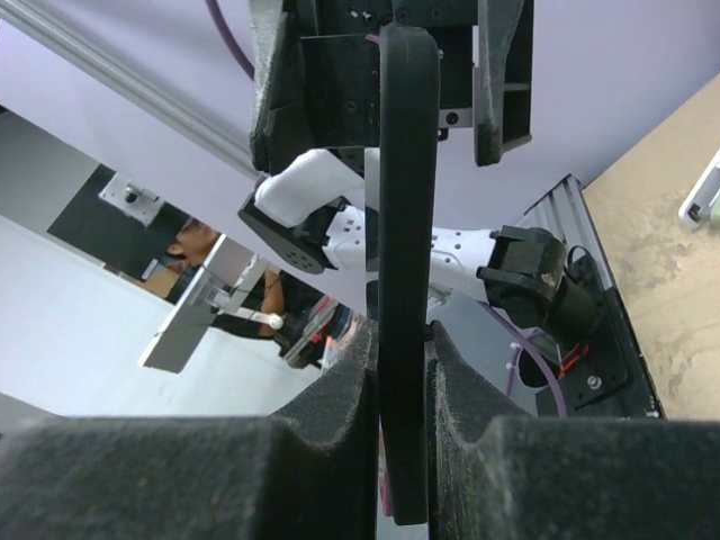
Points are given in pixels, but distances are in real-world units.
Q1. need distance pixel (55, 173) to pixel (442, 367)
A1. around 375.3 centimeters

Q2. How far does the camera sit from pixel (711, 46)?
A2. around 56.5 centimeters

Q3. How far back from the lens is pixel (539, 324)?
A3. around 48.2 centimeters

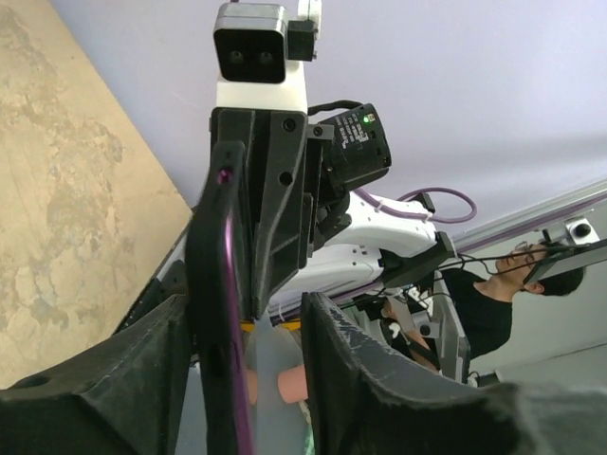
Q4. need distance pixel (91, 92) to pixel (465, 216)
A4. around 71.2 centimeters

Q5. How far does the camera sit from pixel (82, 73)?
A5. around 64.7 centimeters

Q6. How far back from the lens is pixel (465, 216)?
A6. around 81.2 centimeters

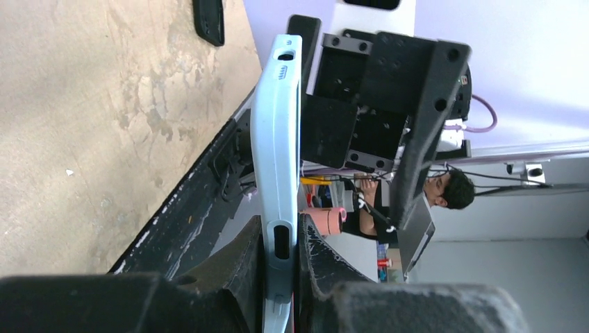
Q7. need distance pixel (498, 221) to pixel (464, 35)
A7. around 306.8 centimeters

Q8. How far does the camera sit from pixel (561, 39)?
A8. around 59.0 centimeters

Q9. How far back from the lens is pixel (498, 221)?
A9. around 303.4 centimeters

